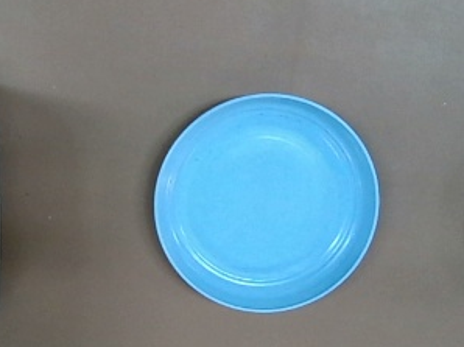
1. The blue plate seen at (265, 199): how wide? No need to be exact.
roughly 8 in
